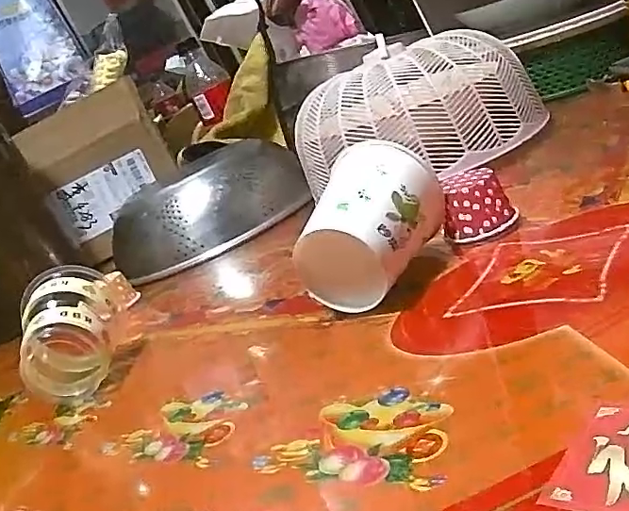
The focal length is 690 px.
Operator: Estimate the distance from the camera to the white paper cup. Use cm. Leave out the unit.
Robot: 34.3
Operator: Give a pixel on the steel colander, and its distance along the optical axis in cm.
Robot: 211,207, 64.1 cm
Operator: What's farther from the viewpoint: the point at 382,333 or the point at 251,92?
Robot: point at 251,92
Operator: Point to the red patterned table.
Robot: 344,437
